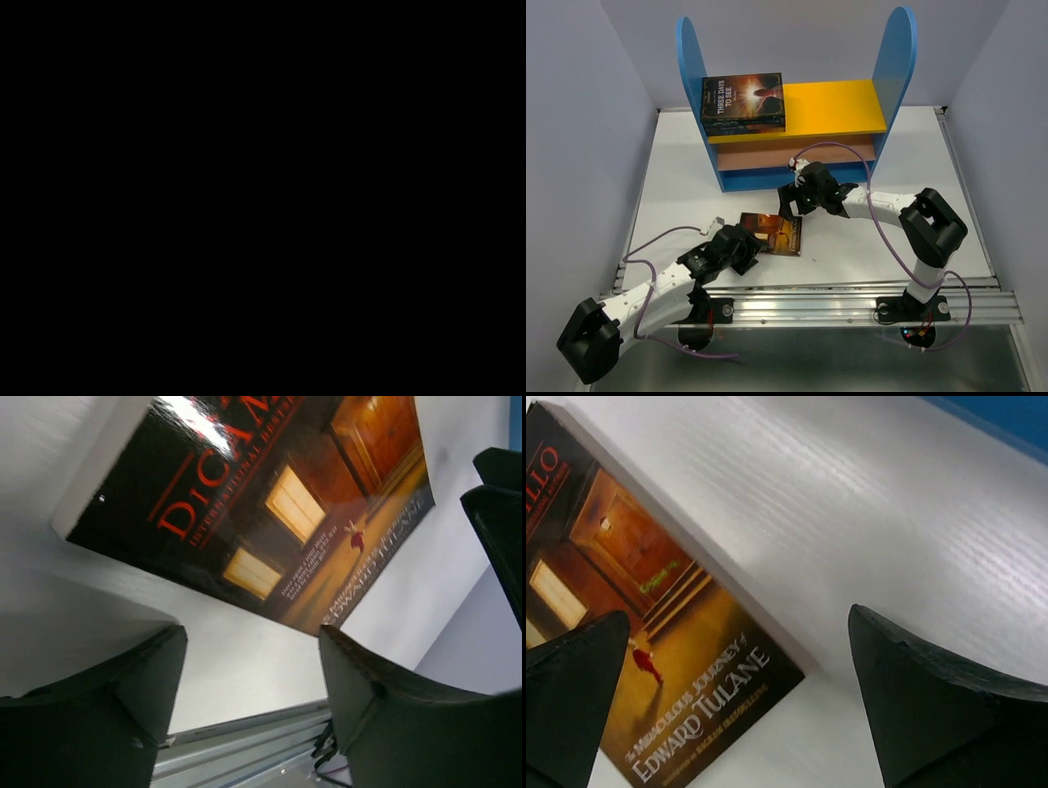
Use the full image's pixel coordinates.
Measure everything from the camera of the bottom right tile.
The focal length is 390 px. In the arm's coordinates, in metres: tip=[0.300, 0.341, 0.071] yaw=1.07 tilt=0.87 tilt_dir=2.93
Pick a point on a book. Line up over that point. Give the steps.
Book: at (612, 554)
Going straight down, the gripper lands at: (769, 601)
Error right in the image ≈ -0.080 m
Error up in the image ≈ 0.023 m
Image right, in the arm's axes = (cos(yaw), sin(yaw)) = (cos(1.07), sin(1.07)) = (0.480, 0.877)
Image up, in the arm's axes = (-sin(yaw), cos(yaw)) = (-0.877, 0.480)
Move = error right × image right + error up × image up = -0.080 × (0.480, 0.877) + 0.023 × (-0.877, 0.480) = (-0.059, -0.059) m
Target = tip + move = (0.300, 0.341) + (-0.059, -0.059) = (0.241, 0.282) m
Distance to move = √((-0.059)² + (-0.059)²) = 0.083 m
Lined up before the move (within 0.02 m)? 0.083 ≥ 0.02, so no
